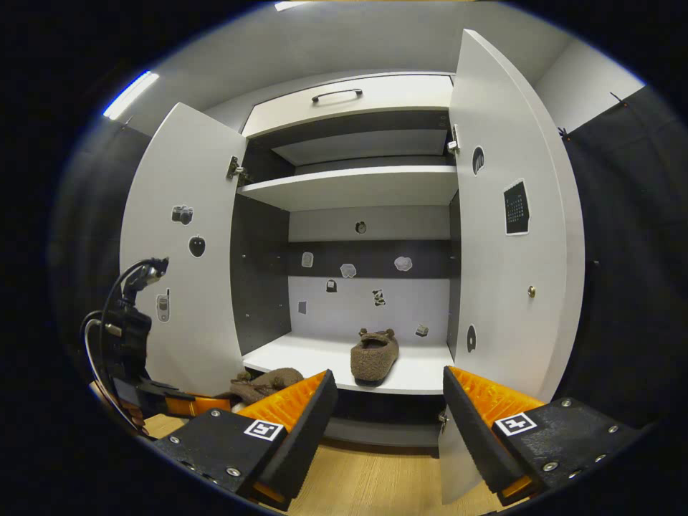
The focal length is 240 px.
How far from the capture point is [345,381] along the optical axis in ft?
1.369

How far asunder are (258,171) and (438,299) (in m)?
0.678

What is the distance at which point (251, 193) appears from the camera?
0.547 meters

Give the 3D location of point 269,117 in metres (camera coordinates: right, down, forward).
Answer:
(-0.232, -0.441, 0.508)

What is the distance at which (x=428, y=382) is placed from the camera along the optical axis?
0.385 metres

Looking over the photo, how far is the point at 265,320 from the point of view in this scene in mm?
630

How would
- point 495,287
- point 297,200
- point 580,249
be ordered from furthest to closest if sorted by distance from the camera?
point 297,200 > point 495,287 > point 580,249

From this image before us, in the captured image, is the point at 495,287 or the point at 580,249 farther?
the point at 495,287

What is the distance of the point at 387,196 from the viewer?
0.595 meters

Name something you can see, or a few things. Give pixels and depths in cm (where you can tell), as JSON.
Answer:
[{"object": "dark handle", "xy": [337, 93], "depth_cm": 45.3}, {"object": "pale wood-grain floor", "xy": [369, 484]}, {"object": "tall white shoe cabinet", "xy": [355, 185], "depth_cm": 52.2}]

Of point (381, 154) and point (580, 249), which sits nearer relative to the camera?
point (580, 249)

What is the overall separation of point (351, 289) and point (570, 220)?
650 mm

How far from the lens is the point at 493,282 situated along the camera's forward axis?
196mm

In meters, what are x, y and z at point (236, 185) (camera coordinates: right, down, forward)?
(-0.280, -0.203, 0.512)

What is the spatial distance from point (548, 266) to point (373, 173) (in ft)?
1.341

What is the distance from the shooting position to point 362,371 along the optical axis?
0.391 meters

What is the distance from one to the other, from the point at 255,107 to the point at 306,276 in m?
0.662

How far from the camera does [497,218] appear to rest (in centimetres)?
18.4
